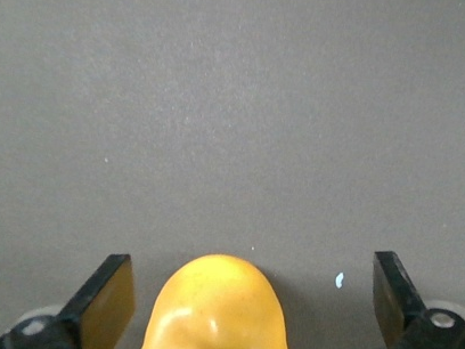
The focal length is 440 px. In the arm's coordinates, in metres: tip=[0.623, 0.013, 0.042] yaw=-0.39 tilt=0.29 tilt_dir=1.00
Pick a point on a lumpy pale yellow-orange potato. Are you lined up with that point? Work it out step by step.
Lumpy pale yellow-orange potato: pixel (214, 324)
Spot straight below the gripper: (255, 277)
Error right in the image ≈ -0.015 m
Error up in the image ≈ -0.014 m
Image right, in the arm's axes = (cos(yaw), sin(yaw)) = (cos(-0.39), sin(-0.39)) = (0.925, -0.380)
Image up, in the arm's axes = (-sin(yaw), cos(yaw)) = (0.380, 0.925)
Move = error right × image right + error up × image up = -0.015 × (0.925, -0.380) + (-0.014) × (0.380, 0.925) = (-0.019, -0.007) m
Target = tip + move = (0.623, 0.013) + (-0.019, -0.007) = (0.604, 0.006) m
Distance to move = √((-0.019)² + (-0.007)²) = 0.02025 m
Lined up (within 0.02 m)? 0.02025 ≥ 0.02, so no
